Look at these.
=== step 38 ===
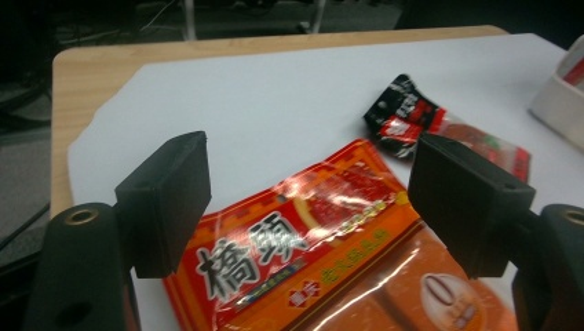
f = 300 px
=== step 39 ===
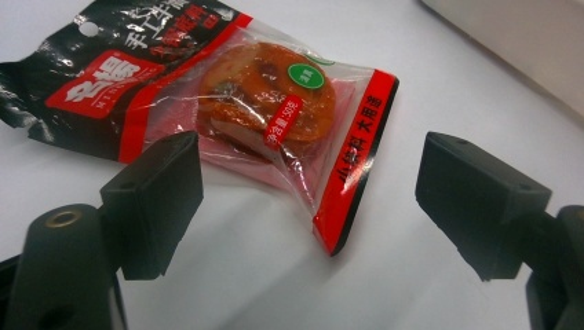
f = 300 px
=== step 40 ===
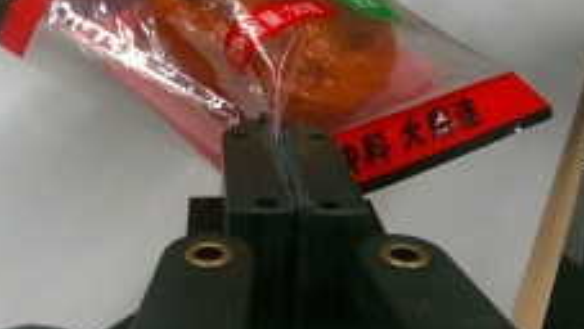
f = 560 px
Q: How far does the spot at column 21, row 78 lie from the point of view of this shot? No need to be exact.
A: 0.29 m.
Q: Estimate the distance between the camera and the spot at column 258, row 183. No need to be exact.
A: 0.09 m.
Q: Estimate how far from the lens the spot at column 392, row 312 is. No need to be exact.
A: 0.07 m.
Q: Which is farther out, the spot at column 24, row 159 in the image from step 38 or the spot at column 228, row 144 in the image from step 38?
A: The spot at column 24, row 159 in the image from step 38.
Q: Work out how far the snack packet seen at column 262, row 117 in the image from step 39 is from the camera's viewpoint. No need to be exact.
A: 0.11 m.
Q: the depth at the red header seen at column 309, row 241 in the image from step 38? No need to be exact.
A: 0.19 m.
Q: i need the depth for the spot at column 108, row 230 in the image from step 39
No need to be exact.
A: 0.06 m.
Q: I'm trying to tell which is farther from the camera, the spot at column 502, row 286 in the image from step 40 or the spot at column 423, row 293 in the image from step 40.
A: The spot at column 502, row 286 in the image from step 40.
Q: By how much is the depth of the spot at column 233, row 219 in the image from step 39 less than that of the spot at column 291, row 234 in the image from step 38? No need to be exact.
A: 0.08 m.
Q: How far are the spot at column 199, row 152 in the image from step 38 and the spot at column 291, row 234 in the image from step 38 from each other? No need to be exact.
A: 0.12 m.
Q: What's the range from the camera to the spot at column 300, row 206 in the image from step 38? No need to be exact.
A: 0.21 m.
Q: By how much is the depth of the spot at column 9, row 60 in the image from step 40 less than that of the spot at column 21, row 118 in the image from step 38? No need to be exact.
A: 0.75 m.
